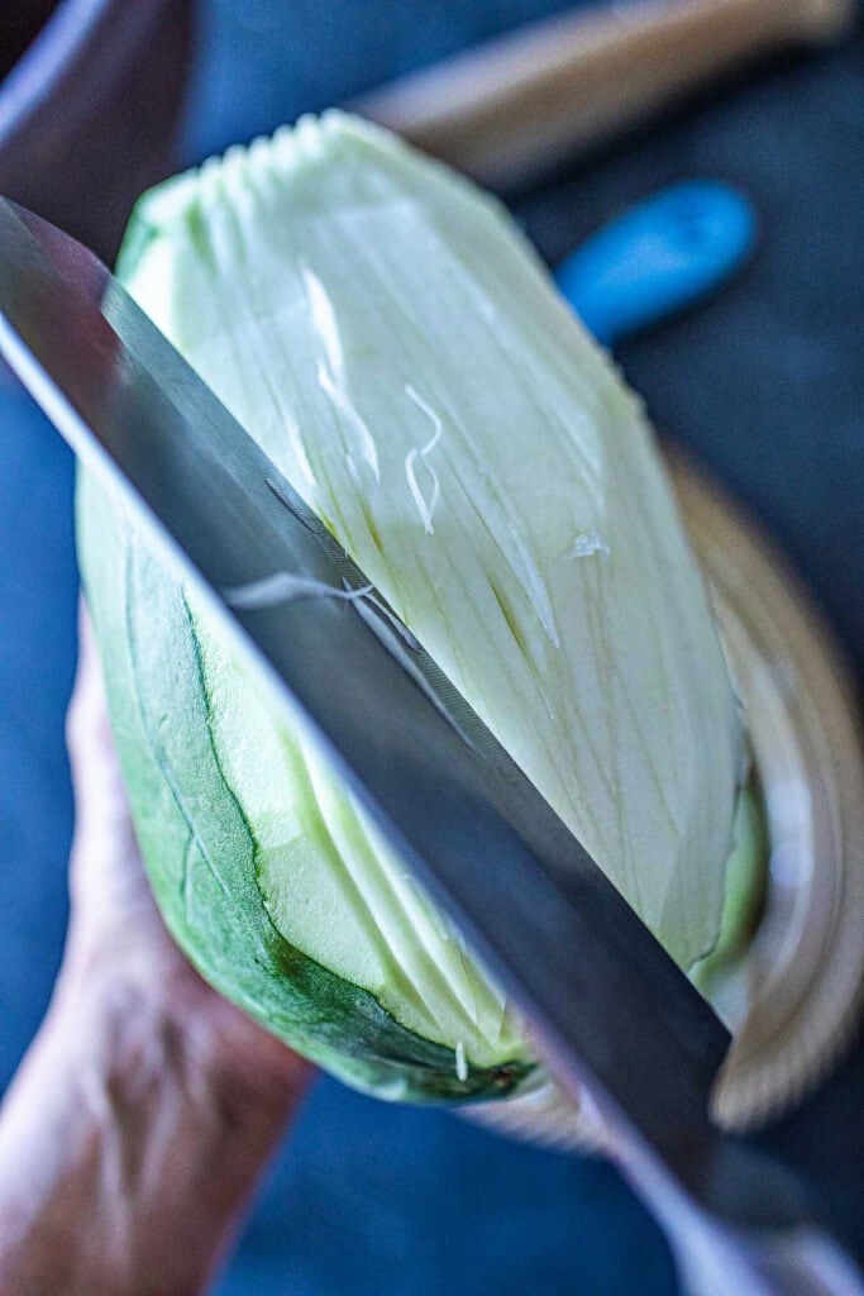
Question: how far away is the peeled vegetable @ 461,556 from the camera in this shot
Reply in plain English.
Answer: Looks like 32.9 centimeters.

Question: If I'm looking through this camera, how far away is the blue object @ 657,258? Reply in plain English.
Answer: 51.3 centimeters.

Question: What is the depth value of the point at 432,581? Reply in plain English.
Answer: 32.6 centimeters or so.

